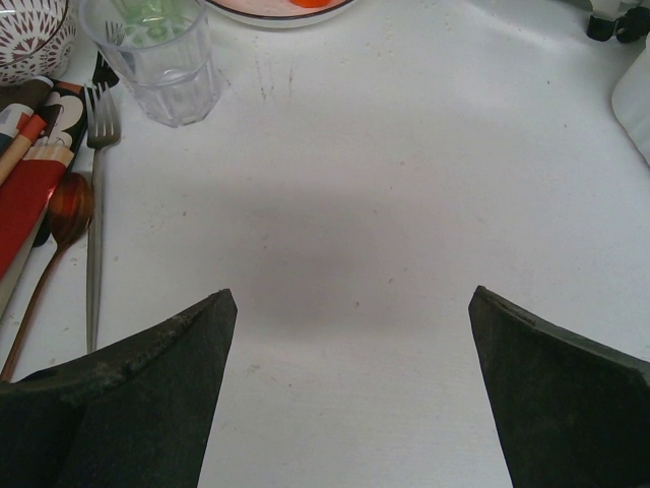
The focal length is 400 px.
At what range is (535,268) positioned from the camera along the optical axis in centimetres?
30.2

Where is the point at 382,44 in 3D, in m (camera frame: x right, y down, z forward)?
(0.055, -0.195, 0.383)

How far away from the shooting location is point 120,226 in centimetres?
30.1

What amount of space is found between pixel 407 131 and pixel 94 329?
0.288 meters

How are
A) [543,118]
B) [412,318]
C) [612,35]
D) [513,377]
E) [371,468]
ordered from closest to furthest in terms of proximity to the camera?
[513,377]
[371,468]
[412,318]
[543,118]
[612,35]

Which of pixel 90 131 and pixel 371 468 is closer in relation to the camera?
pixel 371 468

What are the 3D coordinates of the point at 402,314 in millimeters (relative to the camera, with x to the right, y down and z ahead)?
(55, 49, 284)

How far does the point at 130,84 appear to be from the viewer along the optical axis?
28.5 centimetres

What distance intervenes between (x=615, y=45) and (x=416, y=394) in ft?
1.322

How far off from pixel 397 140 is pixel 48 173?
0.896ft

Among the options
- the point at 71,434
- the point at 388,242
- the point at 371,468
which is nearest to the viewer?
the point at 71,434

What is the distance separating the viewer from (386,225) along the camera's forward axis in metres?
0.310

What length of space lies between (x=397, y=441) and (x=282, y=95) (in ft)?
0.956

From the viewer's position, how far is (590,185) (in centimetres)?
33.3

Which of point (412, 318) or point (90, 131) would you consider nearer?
point (412, 318)

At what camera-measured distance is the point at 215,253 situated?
0.970 ft

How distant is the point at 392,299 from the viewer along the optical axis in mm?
288

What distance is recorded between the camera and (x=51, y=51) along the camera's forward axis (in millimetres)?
300

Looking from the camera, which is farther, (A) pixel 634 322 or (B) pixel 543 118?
(B) pixel 543 118

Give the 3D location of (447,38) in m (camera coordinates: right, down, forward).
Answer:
(0.121, -0.206, 0.391)

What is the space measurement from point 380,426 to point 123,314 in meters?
0.190

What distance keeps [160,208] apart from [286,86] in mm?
156

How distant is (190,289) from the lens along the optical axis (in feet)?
0.933
